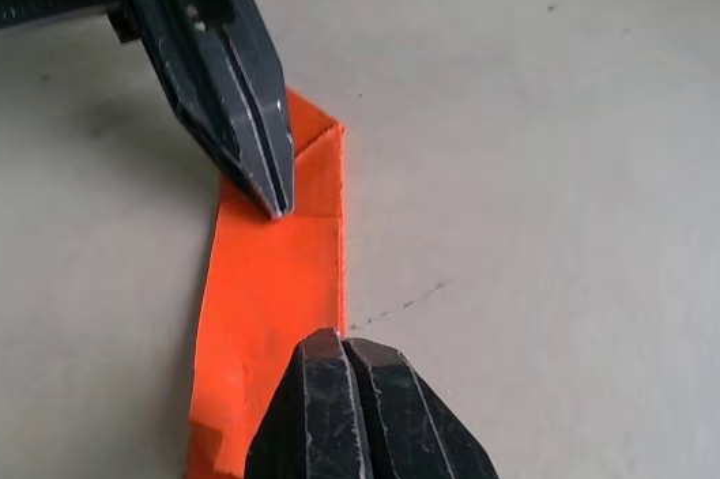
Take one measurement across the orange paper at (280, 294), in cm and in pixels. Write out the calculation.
Physical size ≈ 3.8 cm
Opposite edges: (207, 284), (343, 303)
Size in the image = √((343 - 207)² + (303 - 284)²) = 137 px
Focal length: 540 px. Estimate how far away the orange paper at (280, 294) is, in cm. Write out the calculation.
Depth = focal length · physical size / size in the image = 540 · 3.8 / 137 = 15.0 cm
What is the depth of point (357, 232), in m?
0.158
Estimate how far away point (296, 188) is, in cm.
16.3
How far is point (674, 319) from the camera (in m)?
0.142
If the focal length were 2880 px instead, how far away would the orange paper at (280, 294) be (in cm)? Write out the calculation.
Depth = focal length · physical size / size in the image = 2880 · 3.8 / 137 = 79.9 cm
